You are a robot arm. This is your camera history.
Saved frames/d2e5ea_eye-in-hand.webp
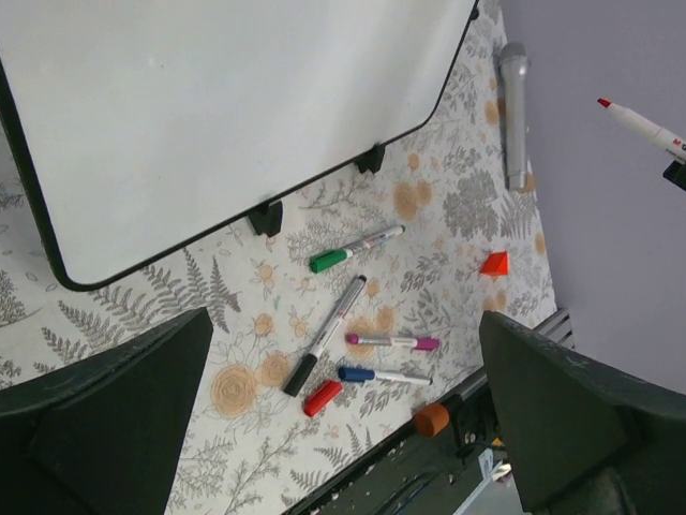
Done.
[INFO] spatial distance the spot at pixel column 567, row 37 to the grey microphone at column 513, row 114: 17 centimetres
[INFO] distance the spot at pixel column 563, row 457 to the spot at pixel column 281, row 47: 27 centimetres
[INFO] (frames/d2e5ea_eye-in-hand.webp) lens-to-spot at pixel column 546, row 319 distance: 78 centimetres
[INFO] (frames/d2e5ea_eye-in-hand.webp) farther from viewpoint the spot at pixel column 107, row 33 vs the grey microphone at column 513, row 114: the grey microphone at column 513, row 114
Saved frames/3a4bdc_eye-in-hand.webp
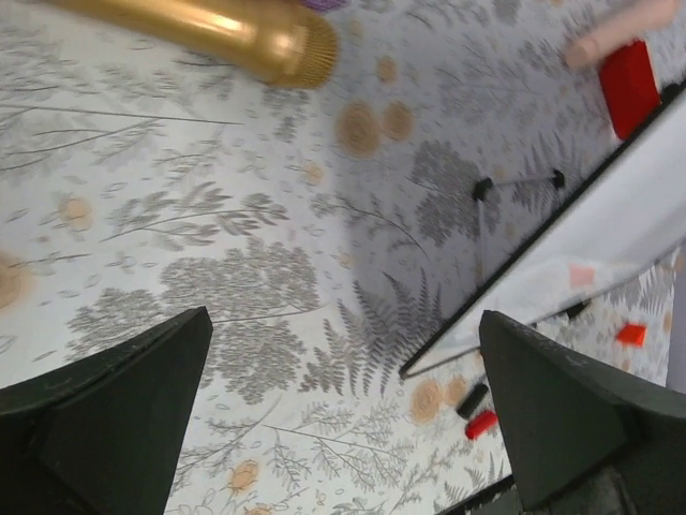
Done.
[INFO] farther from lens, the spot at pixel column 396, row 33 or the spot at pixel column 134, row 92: the spot at pixel column 396, row 33
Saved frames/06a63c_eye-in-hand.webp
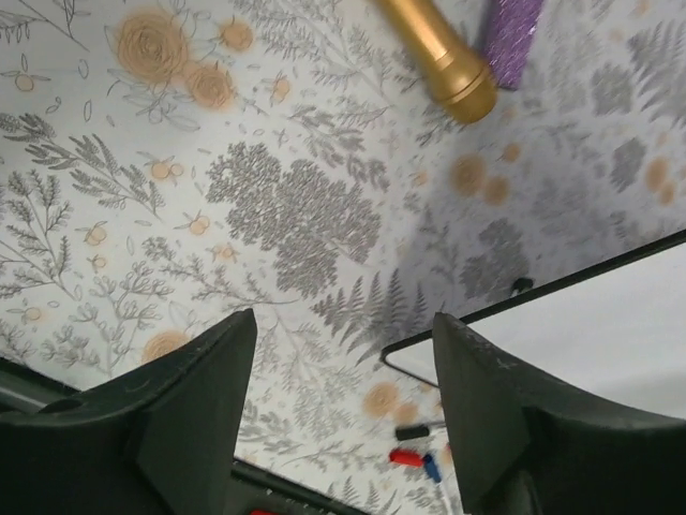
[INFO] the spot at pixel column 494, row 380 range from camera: 9 centimetres
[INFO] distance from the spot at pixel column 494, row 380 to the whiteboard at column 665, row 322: 31 centimetres
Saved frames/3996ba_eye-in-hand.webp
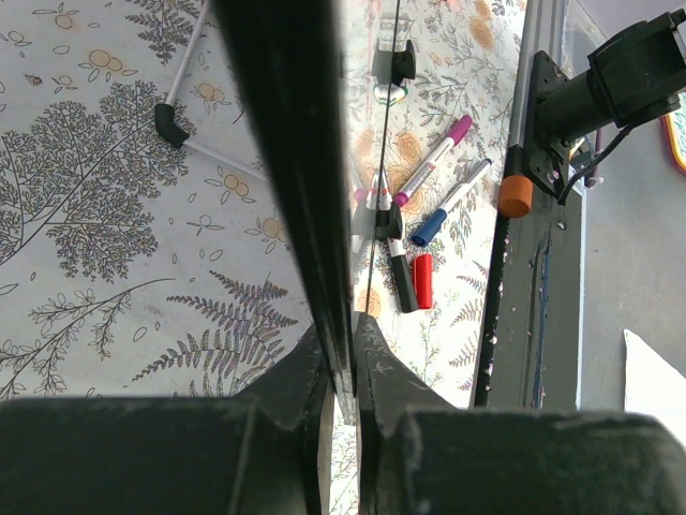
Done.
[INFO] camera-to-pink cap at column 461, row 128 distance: 42 centimetres
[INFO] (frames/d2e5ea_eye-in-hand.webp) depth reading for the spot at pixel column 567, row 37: 75 centimetres
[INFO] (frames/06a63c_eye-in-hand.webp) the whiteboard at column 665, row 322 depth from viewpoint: 32 centimetres
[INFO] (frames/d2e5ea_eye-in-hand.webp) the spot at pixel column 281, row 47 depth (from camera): 28 centimetres
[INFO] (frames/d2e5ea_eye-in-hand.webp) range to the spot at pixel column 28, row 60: 18 centimetres
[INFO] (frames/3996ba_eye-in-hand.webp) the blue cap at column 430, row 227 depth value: 36 centimetres
